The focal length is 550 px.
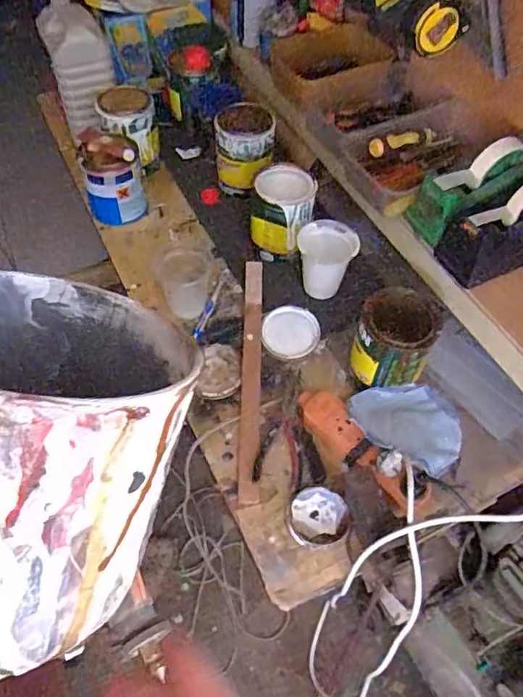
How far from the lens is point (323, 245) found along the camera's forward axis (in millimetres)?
823

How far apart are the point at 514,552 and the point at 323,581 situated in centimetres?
33.9

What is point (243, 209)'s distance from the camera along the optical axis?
98.1 centimetres

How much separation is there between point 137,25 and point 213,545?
45.88 inches

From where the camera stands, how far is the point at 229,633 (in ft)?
4.017

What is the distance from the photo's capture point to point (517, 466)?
75.5 cm

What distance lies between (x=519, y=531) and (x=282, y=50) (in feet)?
3.007

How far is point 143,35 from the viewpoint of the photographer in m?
1.153

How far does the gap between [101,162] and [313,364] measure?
18.90 inches

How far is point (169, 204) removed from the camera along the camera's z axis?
102.3cm

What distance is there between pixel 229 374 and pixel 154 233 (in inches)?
13.26

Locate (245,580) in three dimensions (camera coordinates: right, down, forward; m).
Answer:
(-0.036, 0.534, 1.275)

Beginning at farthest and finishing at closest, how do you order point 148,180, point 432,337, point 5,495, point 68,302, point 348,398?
point 148,180 > point 348,398 > point 432,337 > point 68,302 > point 5,495

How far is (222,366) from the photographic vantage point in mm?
824

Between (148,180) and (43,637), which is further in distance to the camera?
(148,180)

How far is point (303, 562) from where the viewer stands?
0.665 metres

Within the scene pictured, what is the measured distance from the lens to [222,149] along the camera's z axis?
0.963 metres

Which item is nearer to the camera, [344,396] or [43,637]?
[43,637]

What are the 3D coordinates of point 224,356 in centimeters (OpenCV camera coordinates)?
(-5.6, 1.1, 83.5)

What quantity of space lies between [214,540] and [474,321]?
0.862 meters

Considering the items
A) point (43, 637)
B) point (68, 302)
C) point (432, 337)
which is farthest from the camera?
point (432, 337)

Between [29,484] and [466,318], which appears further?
[466,318]

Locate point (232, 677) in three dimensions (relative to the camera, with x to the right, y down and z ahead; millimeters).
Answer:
(-61, 698, 1177)
